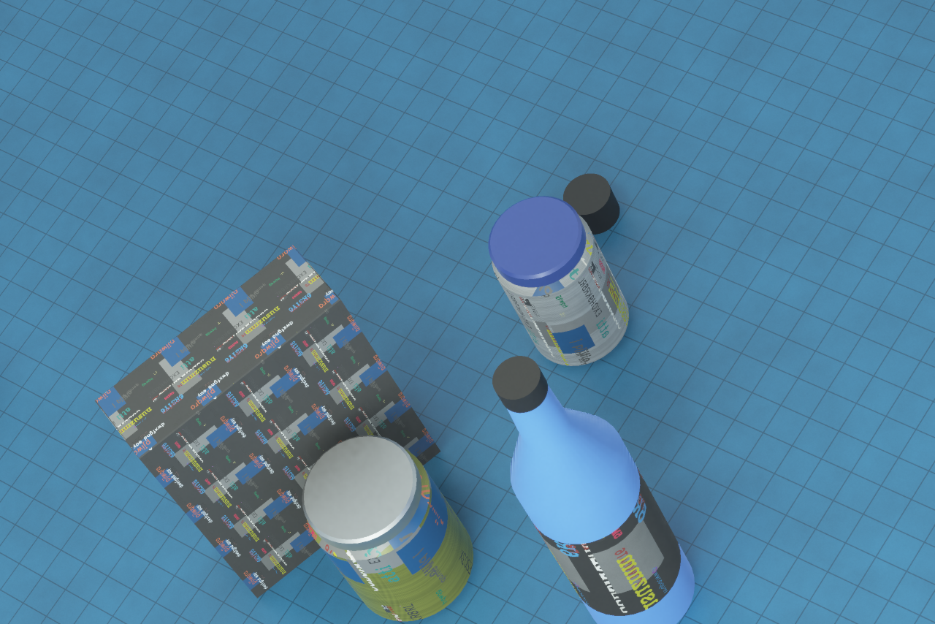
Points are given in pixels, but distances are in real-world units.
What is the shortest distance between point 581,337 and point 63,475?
1.367 feet

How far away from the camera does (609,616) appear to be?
1.95 m

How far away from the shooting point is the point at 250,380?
6.312 feet

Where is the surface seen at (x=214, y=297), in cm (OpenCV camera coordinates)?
(-19.3, -1.1, 223.5)

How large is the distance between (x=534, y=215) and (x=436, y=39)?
0.32 m

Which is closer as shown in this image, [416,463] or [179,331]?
[416,463]

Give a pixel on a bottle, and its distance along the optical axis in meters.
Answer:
[592,505], 1.823 meters

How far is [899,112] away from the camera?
83.95 inches

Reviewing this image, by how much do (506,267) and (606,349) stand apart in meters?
0.12

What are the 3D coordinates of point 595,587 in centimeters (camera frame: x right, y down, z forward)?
(8.4, 18.1, 191.4)

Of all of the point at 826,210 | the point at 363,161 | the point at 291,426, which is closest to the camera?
the point at 291,426

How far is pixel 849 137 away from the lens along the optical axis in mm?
2134

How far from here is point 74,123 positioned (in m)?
2.37

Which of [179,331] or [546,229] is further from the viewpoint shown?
[179,331]

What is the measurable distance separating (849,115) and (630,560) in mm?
434

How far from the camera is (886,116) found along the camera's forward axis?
7.001ft

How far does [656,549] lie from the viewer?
6.255ft

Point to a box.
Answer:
[259,413]

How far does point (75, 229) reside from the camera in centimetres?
231.0
